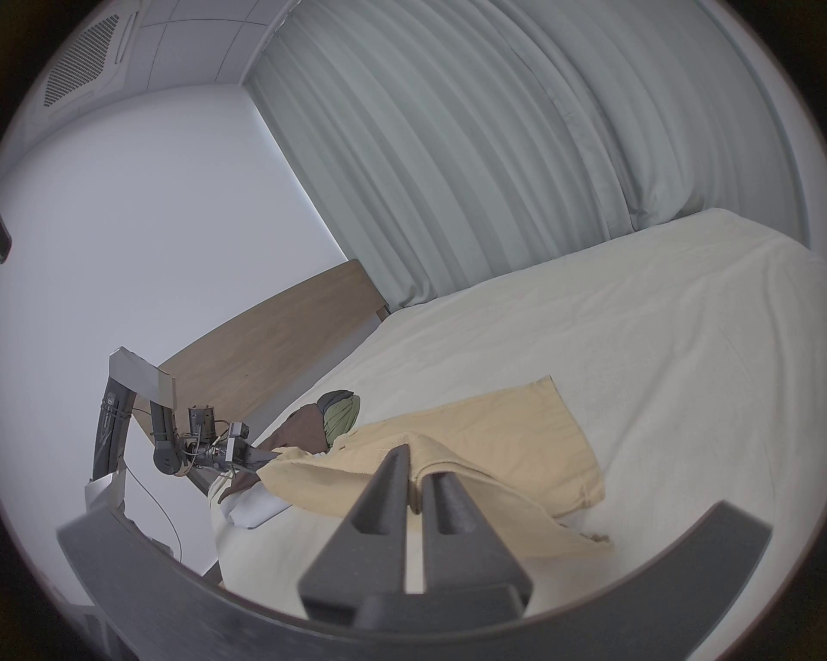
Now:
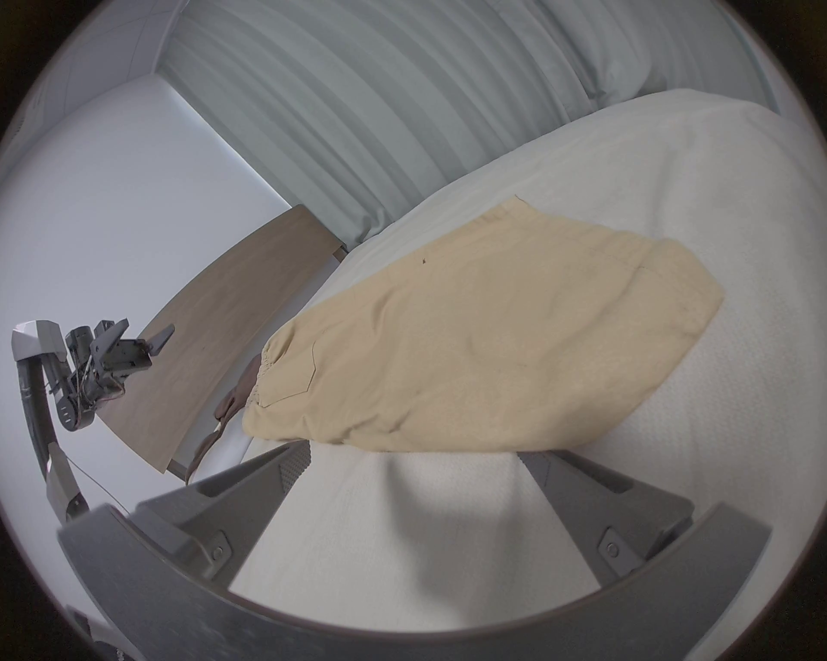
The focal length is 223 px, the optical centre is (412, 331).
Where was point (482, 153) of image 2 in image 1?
[527, 256]
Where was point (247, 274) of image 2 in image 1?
[299, 316]
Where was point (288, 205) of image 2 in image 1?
[345, 258]
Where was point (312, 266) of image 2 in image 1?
[356, 320]
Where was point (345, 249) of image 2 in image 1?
[388, 309]
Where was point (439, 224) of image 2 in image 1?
[486, 345]
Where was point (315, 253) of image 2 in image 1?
[361, 308]
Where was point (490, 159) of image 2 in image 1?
[533, 262]
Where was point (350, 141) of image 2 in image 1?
[413, 218]
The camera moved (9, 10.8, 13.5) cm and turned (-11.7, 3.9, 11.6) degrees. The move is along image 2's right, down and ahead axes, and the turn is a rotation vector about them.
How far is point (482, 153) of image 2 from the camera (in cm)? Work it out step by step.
In image 1: (527, 256)
Lens distortion: too large to triangulate
Estimated depth ≈ 79.7 cm
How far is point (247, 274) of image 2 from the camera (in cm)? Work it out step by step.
In image 1: (299, 316)
Lens distortion: too large to triangulate
Estimated depth ≈ 92.1 cm
